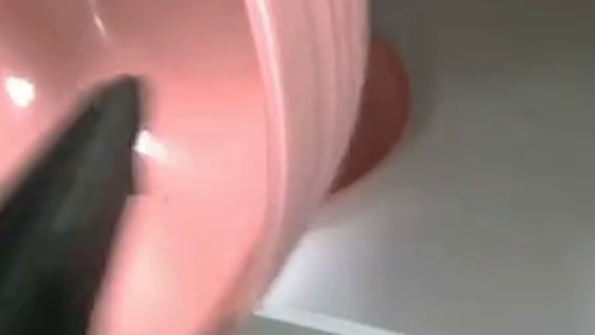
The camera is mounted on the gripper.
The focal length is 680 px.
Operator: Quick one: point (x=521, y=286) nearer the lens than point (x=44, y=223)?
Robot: No.
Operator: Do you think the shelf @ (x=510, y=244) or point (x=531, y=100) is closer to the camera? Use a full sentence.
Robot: Between the shelf @ (x=510, y=244) and point (x=531, y=100), the lens is nearest to the shelf @ (x=510, y=244).
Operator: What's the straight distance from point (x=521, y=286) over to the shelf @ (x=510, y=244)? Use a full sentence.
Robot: As the crow flies, point (x=521, y=286) to the shelf @ (x=510, y=244) is 0.025 metres.
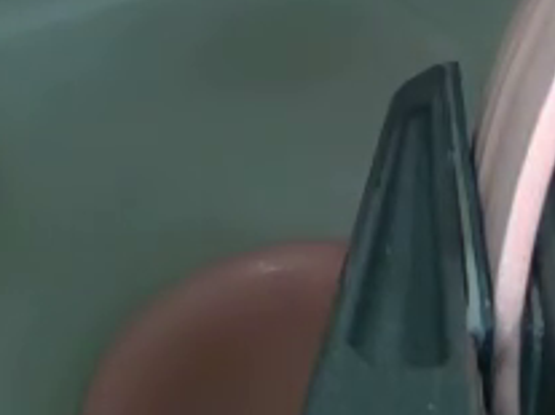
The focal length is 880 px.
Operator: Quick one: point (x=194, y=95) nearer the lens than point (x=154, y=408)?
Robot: No.
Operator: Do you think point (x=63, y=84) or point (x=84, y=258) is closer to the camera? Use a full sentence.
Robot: Between point (x=63, y=84) and point (x=84, y=258), the lens is nearest to point (x=84, y=258).
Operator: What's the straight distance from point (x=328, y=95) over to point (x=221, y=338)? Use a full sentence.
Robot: As the crow flies, point (x=328, y=95) to point (x=221, y=338) is 0.219 metres.
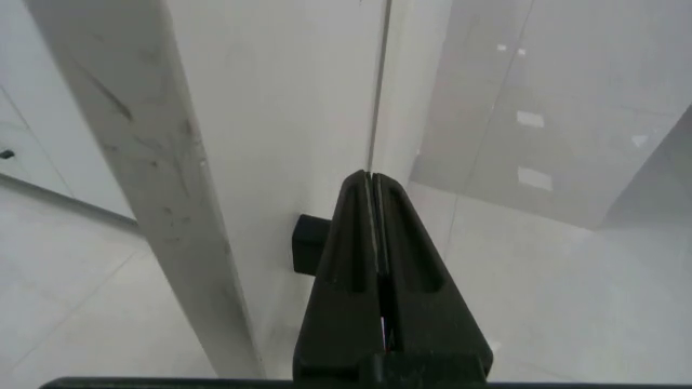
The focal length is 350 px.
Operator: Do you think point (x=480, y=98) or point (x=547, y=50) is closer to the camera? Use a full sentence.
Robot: Between point (x=480, y=98) and point (x=547, y=50), the lens is nearest to point (x=547, y=50).
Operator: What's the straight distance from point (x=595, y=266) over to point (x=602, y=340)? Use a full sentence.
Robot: As the crow flies, point (x=595, y=266) to point (x=602, y=340) is 0.269 metres.
